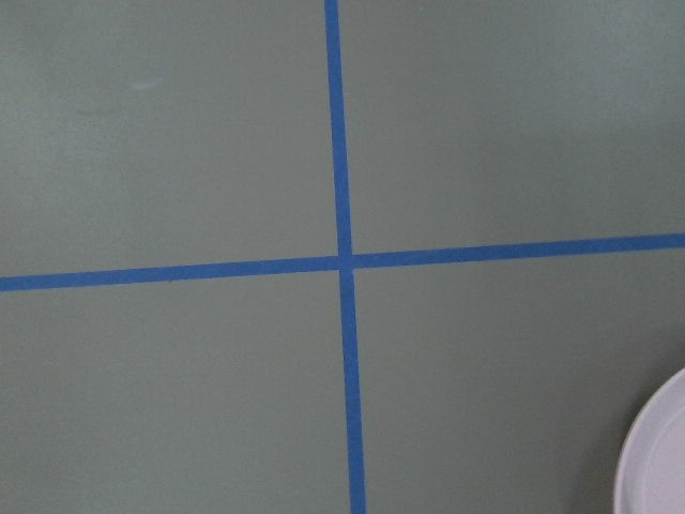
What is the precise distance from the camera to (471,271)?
347mm

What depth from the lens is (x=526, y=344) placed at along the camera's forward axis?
0.338m

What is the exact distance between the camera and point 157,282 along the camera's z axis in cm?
35.6

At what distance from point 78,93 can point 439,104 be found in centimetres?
27.4

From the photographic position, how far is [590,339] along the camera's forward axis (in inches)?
13.28

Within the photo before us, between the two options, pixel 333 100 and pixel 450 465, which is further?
pixel 333 100

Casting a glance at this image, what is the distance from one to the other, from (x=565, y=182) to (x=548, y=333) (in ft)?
0.357

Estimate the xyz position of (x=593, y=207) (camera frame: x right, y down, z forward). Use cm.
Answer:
(17.8, -3.7, 35.2)

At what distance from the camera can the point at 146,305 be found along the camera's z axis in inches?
13.81

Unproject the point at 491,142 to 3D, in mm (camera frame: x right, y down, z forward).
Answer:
(109, -85, 362)

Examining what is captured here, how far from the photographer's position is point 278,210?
0.359 m

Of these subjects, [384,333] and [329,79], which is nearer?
[384,333]

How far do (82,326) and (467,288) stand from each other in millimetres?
271

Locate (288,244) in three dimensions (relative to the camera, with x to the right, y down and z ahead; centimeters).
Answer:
(-3.9, -1.0, 35.4)

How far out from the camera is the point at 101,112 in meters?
0.376

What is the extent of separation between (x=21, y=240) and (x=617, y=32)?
0.469m

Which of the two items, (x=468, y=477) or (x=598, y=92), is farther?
(x=598, y=92)

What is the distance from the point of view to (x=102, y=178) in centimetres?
36.7

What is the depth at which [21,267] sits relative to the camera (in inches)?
14.13

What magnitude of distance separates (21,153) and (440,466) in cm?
37.7

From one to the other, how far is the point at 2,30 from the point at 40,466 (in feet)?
1.092
